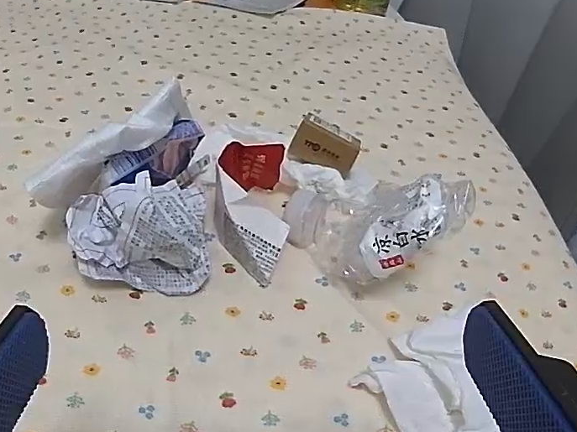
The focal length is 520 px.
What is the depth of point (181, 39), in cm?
57.0
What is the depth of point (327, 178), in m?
0.34
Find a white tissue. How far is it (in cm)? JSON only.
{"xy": [438, 403], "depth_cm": 22.6}
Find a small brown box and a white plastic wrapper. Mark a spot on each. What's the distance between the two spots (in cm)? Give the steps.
Small brown box: pixel (325, 143), depth ≈ 35.9 cm
White plastic wrapper: pixel (111, 152), depth ≈ 26.4 cm
Gap across the image ≈ 12.5 cm
Depth gap = 35.9 - 26.4 = 9.5 cm
Total distance = √(gap across the image² + depth gap²) = √(12.5² + 9.5²) = 15.7 cm
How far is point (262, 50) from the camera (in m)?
0.57
